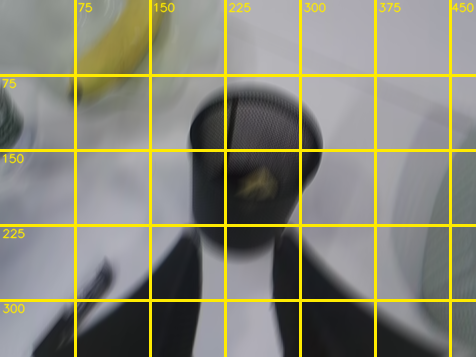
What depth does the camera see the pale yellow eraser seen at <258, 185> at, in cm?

approximately 30.6 cm

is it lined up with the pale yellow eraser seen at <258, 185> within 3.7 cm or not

nope

